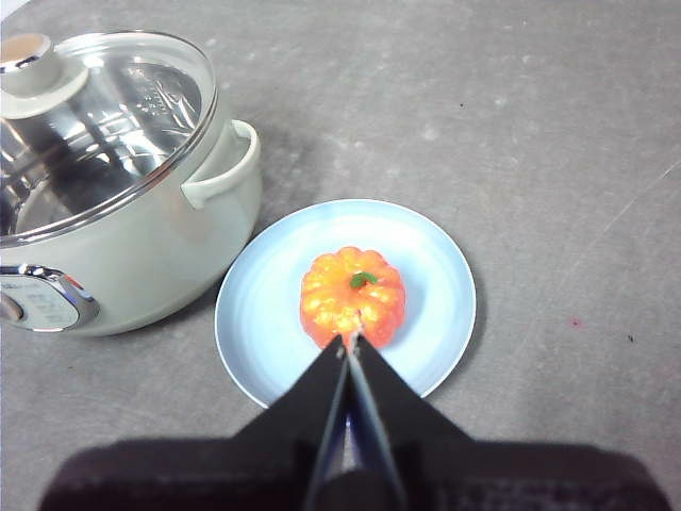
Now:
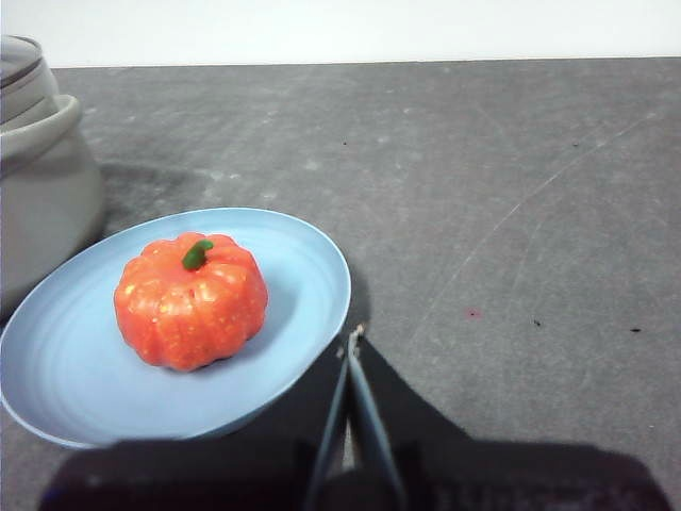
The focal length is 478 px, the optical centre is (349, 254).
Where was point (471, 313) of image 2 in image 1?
[575, 322]
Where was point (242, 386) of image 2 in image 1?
hidden
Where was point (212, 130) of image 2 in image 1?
[330, 78]
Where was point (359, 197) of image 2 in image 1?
[476, 180]
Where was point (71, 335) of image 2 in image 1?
[257, 312]
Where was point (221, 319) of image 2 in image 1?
[380, 331]
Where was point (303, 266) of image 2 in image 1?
[430, 262]
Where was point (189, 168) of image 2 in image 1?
[317, 131]
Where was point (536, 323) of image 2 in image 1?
[630, 338]
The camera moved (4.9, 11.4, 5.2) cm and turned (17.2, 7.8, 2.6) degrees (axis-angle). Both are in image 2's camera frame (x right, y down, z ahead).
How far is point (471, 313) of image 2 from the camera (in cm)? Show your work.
Same point in image 1: (575, 322)
Lens distortion: small
Corrected for the turn = (575, 322) rotated by (-17.2, -7.8, -2.6) degrees = (521, 462)
Disparity in y = 462 - 313 = 149 px
Pixels from centre = 462 - 254 = 208 px
Depth = (focal length · move down - pixels from centre · move ahead) / disparity = (478 · 11.4 - 208 · 5.2) / 149 = (5449.2 - 1081.6) / 149 = 4367.6 / 149 = 29.3 cm
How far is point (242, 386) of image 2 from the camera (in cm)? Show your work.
Same point in image 1: hidden, so can't triangulate
Depth by eye ≈ 25.9 cm
